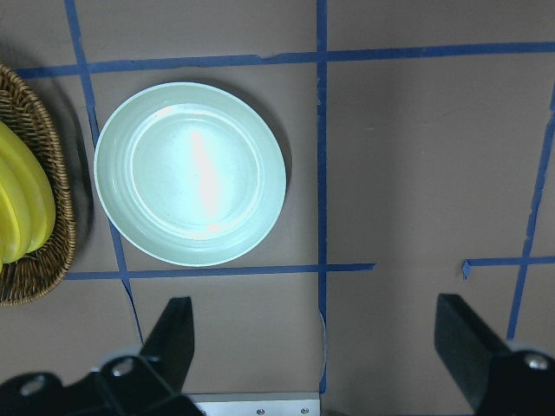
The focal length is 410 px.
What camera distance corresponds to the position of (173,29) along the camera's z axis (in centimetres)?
39.1

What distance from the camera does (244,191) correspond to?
0.441m

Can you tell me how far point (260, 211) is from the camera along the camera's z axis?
44.1cm

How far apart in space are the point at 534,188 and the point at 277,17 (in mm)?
330

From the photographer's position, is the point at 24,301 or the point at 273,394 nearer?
the point at 24,301

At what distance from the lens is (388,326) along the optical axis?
20.17 inches

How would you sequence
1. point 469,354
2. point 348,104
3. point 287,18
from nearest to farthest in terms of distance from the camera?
point 469,354 < point 287,18 < point 348,104

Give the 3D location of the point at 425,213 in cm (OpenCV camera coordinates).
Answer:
(15.9, 0.7, 45.7)

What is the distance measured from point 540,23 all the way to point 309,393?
19.93 inches

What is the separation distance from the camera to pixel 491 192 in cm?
44.8

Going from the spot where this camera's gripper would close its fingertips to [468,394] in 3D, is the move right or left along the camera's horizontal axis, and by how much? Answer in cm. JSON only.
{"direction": "right", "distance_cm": 4.3}

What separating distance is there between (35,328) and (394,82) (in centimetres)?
52.5

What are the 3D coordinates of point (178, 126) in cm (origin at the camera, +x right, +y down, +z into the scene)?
(-10.9, -8.3, 41.8)

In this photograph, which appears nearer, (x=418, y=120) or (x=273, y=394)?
(x=418, y=120)

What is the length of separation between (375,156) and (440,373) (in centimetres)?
31.7

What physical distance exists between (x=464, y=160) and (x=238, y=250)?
0.861 ft

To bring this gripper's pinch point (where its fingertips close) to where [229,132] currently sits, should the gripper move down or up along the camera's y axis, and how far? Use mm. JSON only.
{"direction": "up", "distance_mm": 116}

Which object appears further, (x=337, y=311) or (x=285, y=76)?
(x=337, y=311)

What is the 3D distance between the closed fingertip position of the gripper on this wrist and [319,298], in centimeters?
34.7

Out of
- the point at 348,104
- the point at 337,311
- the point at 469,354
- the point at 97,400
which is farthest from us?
the point at 337,311

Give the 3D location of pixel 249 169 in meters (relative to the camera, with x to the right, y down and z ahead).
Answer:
(-0.037, -0.040, 0.433)

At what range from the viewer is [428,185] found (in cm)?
44.5

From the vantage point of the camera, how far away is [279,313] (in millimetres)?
506

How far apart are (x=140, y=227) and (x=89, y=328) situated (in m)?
0.174

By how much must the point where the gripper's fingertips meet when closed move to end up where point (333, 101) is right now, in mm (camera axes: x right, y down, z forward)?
(39, -146, 255)

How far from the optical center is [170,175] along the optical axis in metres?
0.436

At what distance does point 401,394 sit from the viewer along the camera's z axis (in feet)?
1.815
